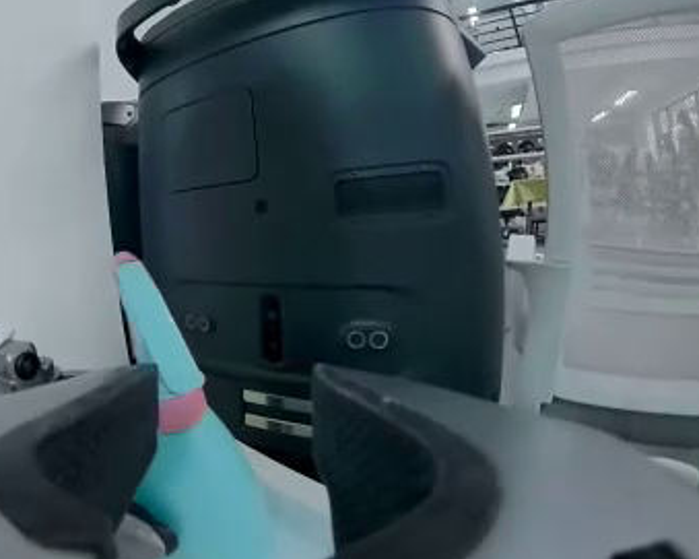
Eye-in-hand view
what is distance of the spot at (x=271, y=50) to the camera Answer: 11.9 inches
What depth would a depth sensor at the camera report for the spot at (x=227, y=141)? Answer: 13.2 inches
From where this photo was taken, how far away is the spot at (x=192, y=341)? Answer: 16.5 inches
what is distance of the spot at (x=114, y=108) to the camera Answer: 22.0 inches
